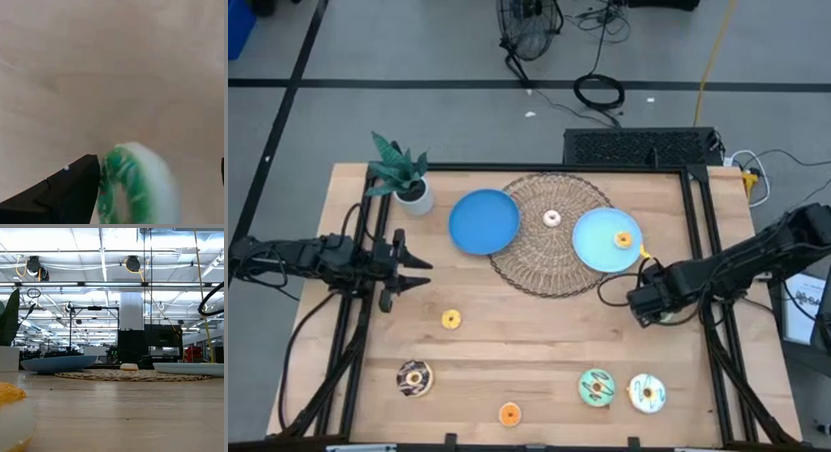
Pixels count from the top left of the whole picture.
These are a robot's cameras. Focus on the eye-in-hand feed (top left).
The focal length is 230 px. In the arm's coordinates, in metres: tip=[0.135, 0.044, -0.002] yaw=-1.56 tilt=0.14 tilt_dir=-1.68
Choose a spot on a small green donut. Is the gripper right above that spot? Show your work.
Small green donut: pixel (132, 195)
Spot straight below the gripper: (159, 156)
Gap right in the image ≈ -0.015 m
Gap up in the image ≈ -0.006 m
Image right, in the arm's axes = (cos(yaw), sin(yaw)) = (cos(-1.56), sin(-1.56)) = (0.011, -1.000)
Image up, in the arm's axes = (-sin(yaw), cos(yaw)) = (1.000, 0.011)
Move = gap right * image right + gap up * image up = -0.015 * (0.011, -1.000) + (-0.006) * (1.000, 0.011) = (-0.006, 0.015) m
New position = tip + move = (0.135, 0.044) + (-0.006, 0.015) = (0.129, 0.059) m
Length of the move = sqrt((-0.006)^2 + 0.015^2) = 0.016 m
Lined up (within 0.02 m)? 0.016 < 0.02, so yes
